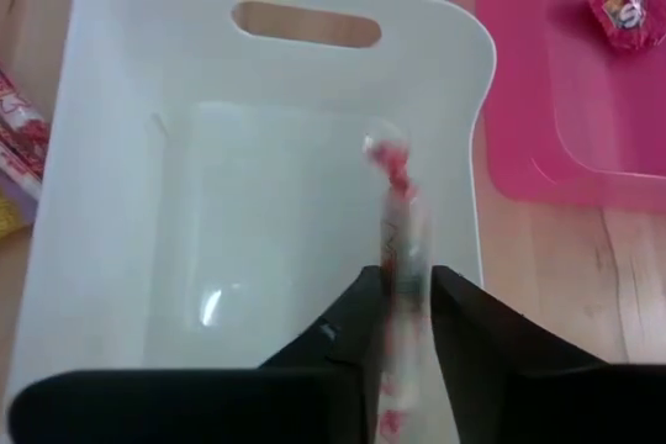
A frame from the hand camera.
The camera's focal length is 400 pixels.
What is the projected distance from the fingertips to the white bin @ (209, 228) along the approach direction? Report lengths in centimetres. 7.4 centimetres
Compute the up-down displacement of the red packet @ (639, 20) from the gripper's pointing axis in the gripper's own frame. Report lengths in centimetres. 8.9 centimetres up
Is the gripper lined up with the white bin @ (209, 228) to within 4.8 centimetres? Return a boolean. false
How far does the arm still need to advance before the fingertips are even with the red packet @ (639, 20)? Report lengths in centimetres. 20.6 centimetres
